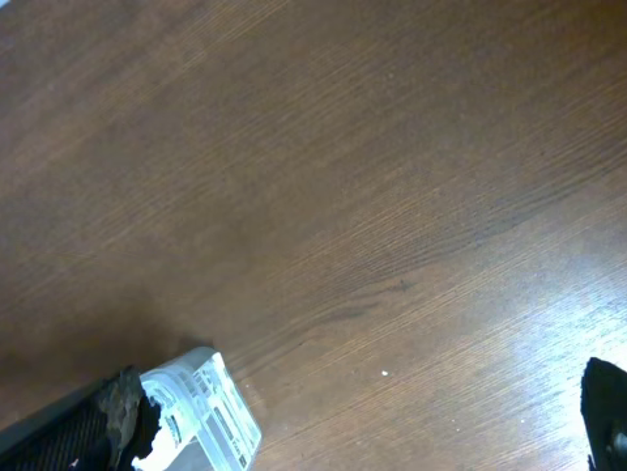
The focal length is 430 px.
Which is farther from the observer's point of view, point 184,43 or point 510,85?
point 184,43

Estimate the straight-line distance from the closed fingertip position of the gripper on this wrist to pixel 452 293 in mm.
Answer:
307

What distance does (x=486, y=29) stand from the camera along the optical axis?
35.9 centimetres

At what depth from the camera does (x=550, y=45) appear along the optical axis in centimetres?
35.1

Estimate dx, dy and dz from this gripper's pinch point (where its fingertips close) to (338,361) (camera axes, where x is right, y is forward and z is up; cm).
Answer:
(1.7, 30.3, -8.4)

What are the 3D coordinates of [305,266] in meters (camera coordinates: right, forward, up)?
(-0.007, 0.397, -0.029)

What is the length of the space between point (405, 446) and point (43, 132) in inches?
18.16

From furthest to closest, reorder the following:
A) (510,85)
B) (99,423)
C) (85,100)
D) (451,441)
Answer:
(85,100), (451,441), (510,85), (99,423)

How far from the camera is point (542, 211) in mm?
360

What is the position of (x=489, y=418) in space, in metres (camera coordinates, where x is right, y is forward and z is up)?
(0.162, 0.379, -0.168)

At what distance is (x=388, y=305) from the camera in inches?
15.23

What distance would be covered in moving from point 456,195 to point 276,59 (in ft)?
0.674

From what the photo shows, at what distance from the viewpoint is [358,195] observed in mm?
385

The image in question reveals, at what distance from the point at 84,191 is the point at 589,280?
18.89 inches

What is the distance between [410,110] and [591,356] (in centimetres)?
27.4

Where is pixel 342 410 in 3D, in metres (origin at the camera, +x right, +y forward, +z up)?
(0.029, 0.400, -0.165)

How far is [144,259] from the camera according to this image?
1.385 ft

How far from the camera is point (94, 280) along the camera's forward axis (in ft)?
1.416

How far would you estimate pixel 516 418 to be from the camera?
1.229 ft

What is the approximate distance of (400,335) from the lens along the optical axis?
0.387 metres

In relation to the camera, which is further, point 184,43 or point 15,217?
point 15,217

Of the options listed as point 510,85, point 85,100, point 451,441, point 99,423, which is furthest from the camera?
point 85,100

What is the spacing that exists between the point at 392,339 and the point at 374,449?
0.354ft

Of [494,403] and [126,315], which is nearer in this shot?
[494,403]

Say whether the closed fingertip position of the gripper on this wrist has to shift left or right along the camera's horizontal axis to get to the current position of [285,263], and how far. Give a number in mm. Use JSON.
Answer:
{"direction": "left", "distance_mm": 32}

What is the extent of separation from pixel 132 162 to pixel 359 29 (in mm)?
247

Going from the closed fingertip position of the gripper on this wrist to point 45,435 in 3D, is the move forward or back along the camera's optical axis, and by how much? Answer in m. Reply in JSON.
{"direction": "back", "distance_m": 0.027}
